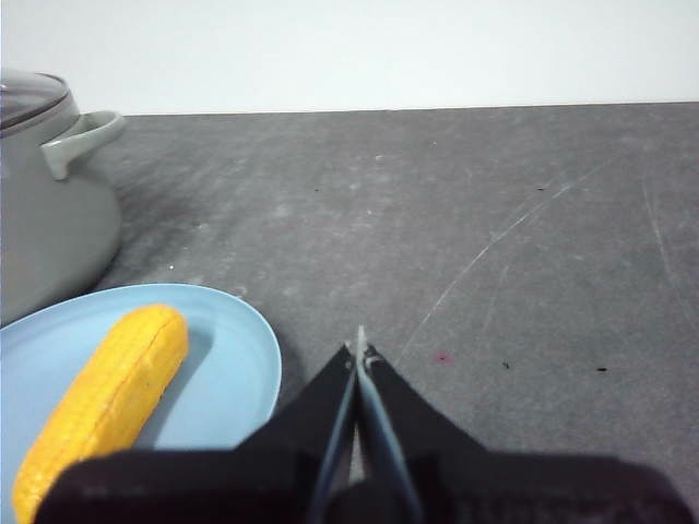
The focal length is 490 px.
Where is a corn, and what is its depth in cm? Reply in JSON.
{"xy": [103, 412], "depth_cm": 23.1}
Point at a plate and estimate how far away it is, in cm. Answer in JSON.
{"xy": [220, 397], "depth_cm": 27.9}
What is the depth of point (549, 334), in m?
0.31
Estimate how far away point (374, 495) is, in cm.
9.1
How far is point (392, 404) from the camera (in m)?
0.09
